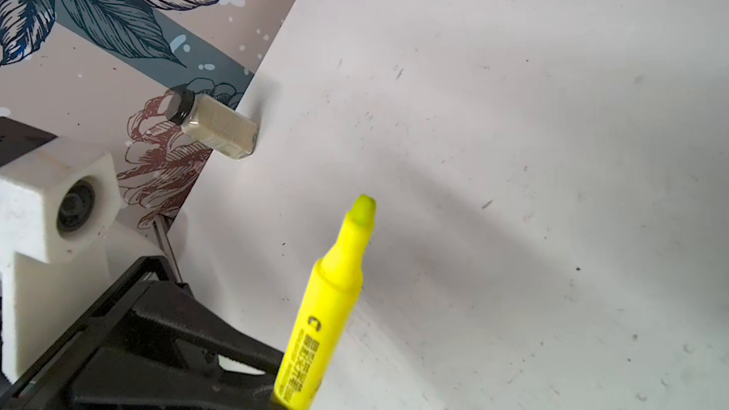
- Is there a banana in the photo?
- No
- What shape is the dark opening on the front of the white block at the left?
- Round
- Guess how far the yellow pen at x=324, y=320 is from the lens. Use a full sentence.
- The depth at the yellow pen at x=324, y=320 is 124 millimetres.
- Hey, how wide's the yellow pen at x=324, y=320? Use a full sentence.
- The yellow pen at x=324, y=320 is approximately 14 millimetres in width.
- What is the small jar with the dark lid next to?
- The small jar is next to the wall with the floral pattern.
